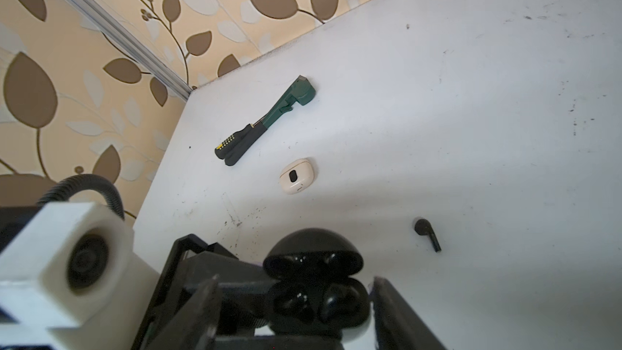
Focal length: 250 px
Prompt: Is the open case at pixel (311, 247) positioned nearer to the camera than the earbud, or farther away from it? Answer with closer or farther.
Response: Closer.

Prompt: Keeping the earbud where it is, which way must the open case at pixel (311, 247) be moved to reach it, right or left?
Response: Right.

